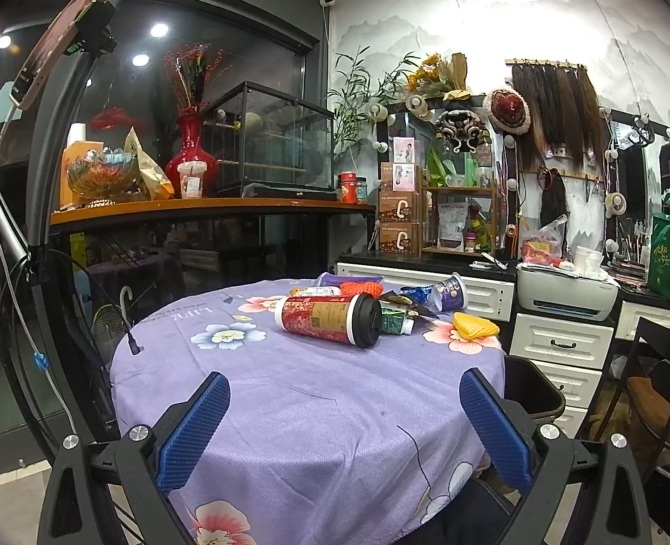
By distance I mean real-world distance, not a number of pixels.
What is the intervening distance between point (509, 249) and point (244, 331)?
47.09 inches

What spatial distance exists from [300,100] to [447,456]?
1.42 meters

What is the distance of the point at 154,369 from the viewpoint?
13.68 inches

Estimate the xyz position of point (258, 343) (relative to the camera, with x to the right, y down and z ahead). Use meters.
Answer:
(-0.131, 0.119, 0.464)

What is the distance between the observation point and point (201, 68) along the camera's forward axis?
0.86m

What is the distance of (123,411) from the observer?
0.856ft

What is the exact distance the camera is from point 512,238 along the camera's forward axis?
1.14 m

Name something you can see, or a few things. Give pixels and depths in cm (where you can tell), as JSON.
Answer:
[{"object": "red vase", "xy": [190, 158]}, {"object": "small purple cup", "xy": [450, 294], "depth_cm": 59.9}, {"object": "yellow wrapper", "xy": [472, 326], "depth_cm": 47.1}, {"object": "orange net", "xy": [361, 288]}, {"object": "purple flowered cloth", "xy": [297, 412], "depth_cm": 28.3}, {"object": "black lid", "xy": [369, 320], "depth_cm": 42.4}]

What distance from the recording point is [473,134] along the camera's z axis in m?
1.13

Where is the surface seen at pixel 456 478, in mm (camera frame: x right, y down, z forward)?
(146, 247, 257)

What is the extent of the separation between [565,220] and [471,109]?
71.7 centimetres

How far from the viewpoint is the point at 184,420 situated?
0.246 ft

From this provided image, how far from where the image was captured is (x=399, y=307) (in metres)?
0.50

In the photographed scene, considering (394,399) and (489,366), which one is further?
(489,366)

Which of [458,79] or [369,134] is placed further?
[369,134]

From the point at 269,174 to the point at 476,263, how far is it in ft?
3.20

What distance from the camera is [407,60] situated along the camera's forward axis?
1.24 metres

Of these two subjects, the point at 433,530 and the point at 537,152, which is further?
the point at 537,152
